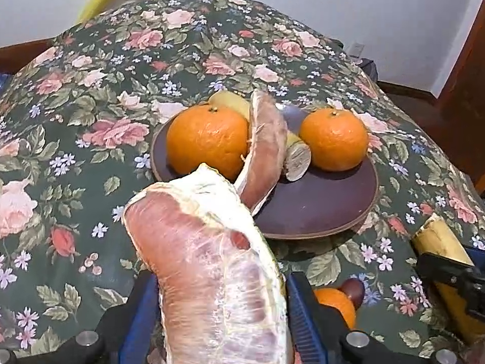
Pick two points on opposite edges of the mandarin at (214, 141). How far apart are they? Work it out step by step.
Physical size: about 5.8 cm
Opposite edges: (166, 136), (247, 145)
Size in pixels = sqrt((247 - 166)^2 + (145 - 136)^2) = 81 px
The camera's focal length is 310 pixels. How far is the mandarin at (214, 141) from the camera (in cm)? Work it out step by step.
Depth = focal length * physical size / size in pixels = 310 * 5.8 / 81 = 22.2 cm
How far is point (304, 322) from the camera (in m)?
0.09
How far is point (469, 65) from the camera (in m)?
1.47
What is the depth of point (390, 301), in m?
0.19
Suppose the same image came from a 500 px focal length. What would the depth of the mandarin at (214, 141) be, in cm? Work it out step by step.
Depth = focal length * physical size / size in pixels = 500 * 5.8 / 81 = 35.8 cm
